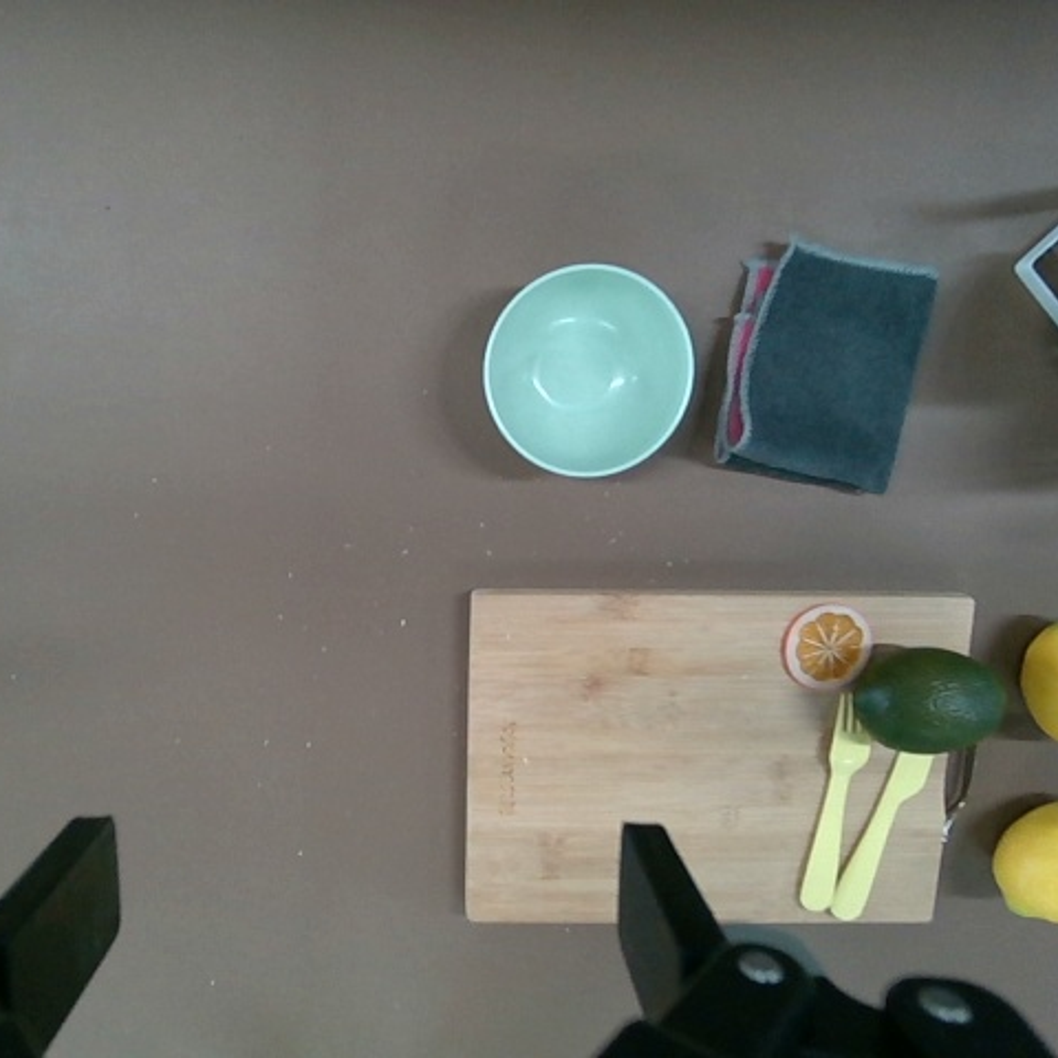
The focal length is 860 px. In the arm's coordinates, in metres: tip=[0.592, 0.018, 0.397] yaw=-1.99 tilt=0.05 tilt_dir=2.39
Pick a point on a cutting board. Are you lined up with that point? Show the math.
Cutting board: at (620, 706)
Spot straight below the gripper: (419, 526)
Offset right in the picture ≈ 0.132 m
Offset up in the picture ≈ -0.121 m
Picture right, in the arm's axes = (cos(yaw), sin(yaw)) = (cos(-1.99), sin(-1.99)) = (-0.407, -0.913)
Picture up, in the arm's axes = (-sin(yaw), cos(yaw)) = (0.913, -0.407)
Move = offset right * picture right + offset up * picture up = 0.132 * (-0.407, -0.913) + (-0.121) * (0.913, -0.407) = (-0.164, -0.071) m
New position = tip + move = (0.592, 0.018) + (-0.164, -0.071) = (0.428, -0.053) m
Distance to move = sqrt((-0.164)^2 + (-0.071)^2) = 0.179 m
Lined up (within 0.02 m)? 0.179 >= 0.02, so no
